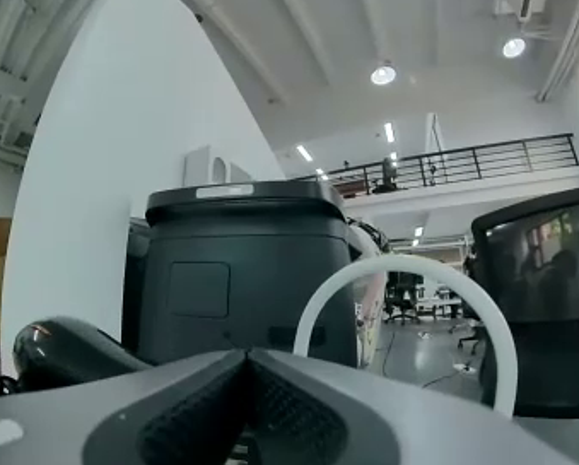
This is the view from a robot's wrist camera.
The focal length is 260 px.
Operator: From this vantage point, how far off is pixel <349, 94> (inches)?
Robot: 242.7
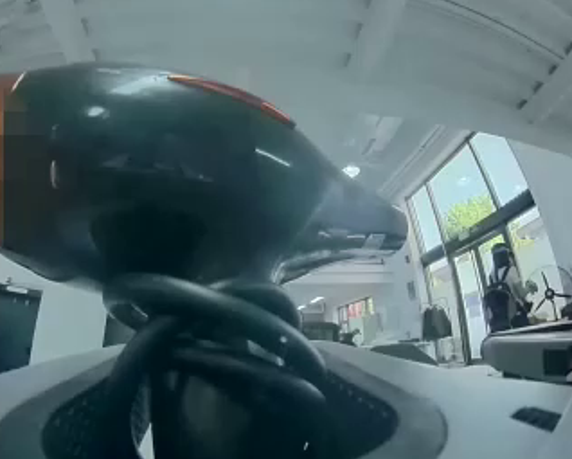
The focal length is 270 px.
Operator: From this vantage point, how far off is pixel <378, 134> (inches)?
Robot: 236.5
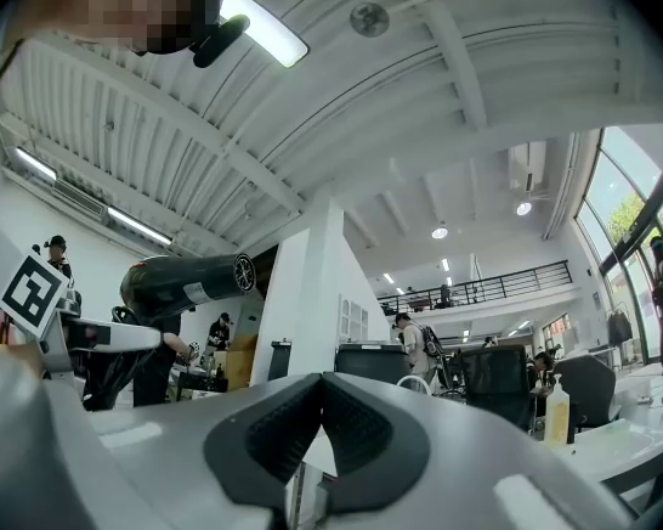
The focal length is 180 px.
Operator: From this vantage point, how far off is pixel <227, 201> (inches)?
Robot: 84.4
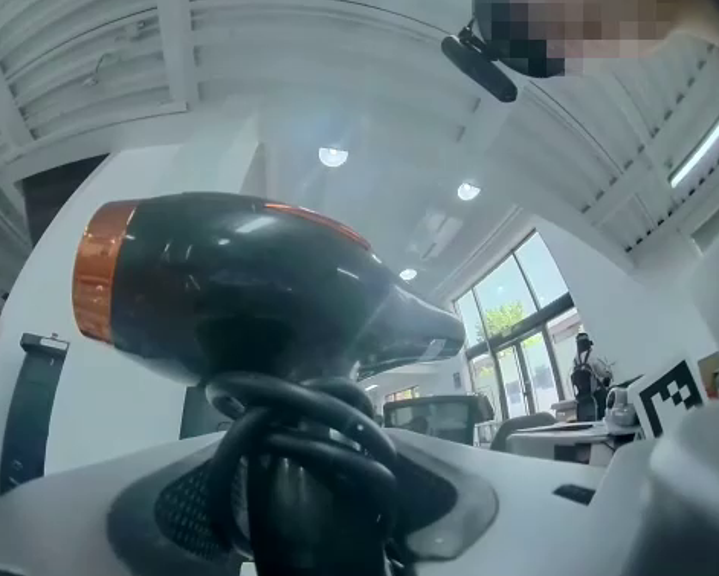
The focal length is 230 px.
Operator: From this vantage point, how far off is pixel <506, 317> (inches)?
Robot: 221.7
